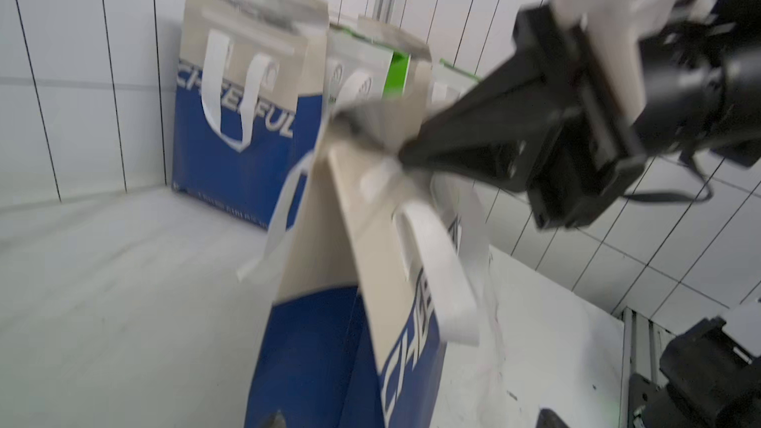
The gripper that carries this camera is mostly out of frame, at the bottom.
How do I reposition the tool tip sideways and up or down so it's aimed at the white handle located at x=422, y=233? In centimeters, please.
1.3 right / 1.1 up
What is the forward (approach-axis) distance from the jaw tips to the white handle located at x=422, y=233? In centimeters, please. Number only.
9.1
